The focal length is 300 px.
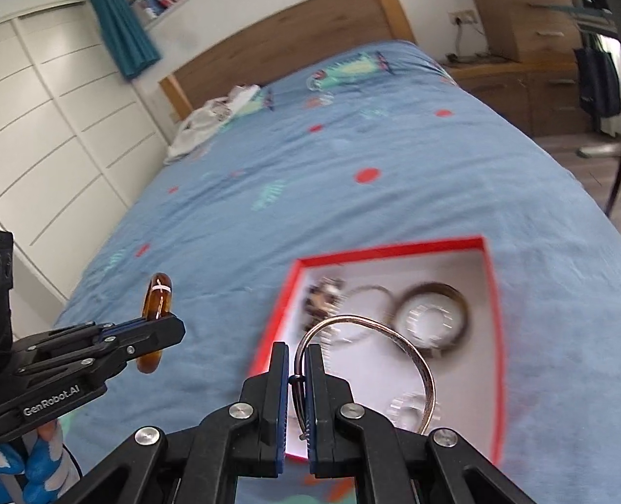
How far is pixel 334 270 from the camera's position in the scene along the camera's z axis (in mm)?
329

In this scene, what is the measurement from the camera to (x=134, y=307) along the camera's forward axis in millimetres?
485

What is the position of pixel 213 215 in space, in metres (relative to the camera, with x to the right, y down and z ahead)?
(-0.208, -0.081, 0.624)

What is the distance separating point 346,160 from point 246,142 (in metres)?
0.555

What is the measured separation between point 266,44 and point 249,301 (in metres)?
1.678

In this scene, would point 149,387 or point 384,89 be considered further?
point 384,89

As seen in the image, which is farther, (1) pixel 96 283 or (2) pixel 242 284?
(1) pixel 96 283

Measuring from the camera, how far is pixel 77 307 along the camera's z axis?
66.6 cm

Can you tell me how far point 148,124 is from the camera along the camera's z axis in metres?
1.833

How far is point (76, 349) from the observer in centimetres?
15.1

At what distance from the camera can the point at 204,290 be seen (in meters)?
0.429

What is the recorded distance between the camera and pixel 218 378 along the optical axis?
0.964ft

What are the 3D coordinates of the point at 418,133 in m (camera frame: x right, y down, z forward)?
(0.219, -0.242, 0.554)

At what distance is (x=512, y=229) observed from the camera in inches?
11.01

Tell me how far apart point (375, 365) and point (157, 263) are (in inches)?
19.58

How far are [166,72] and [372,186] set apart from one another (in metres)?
1.954

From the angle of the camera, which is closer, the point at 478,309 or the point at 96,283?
the point at 478,309
